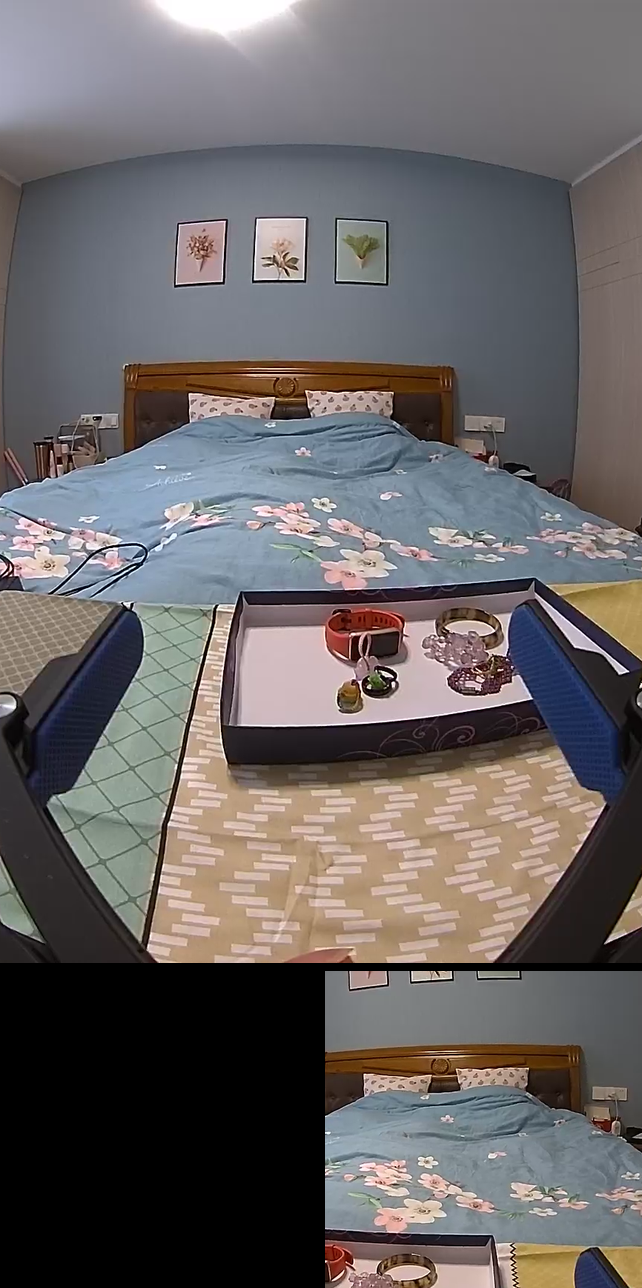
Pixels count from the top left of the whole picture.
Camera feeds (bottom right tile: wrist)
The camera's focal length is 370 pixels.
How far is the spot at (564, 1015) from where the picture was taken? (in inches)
94.4 in
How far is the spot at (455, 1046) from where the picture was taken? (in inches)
95.1 in
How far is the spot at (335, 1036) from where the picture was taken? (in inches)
97.0 in
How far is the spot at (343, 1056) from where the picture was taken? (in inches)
95.2 in
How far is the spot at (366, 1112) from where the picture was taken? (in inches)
77.1 in
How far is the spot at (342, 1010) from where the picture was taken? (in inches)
95.8 in
